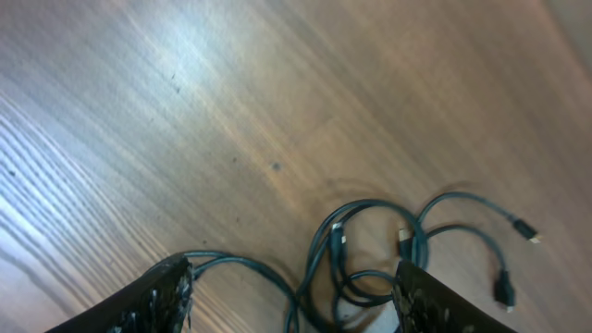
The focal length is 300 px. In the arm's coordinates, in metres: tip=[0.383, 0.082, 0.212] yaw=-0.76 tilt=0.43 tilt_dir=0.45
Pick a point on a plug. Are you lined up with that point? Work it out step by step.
Plug: at (504, 296)
Spot straight below the gripper: (261, 187)
Error right in the picture ≈ 0.308 m
Error up in the picture ≈ -0.143 m
Picture right, in the arm's axes = (cos(yaw), sin(yaw)) = (cos(-0.76), sin(-0.76)) = (0.725, -0.689)
Picture up, in the arm's axes = (-sin(yaw), cos(yaw)) = (0.689, 0.725)
Move = error right × picture right + error up × picture up = 0.308 × (0.725, -0.689) + (-0.143) × (0.689, 0.725) = (0.125, -0.316) m
New position = tip + move = (0.383, 0.082) + (0.125, -0.316) = (0.508, -0.234) m
Distance to move = √(0.125² + (-0.316)²) = 0.340 m
Lined up (within 0.02 m)? 0.340 ≥ 0.02, so no
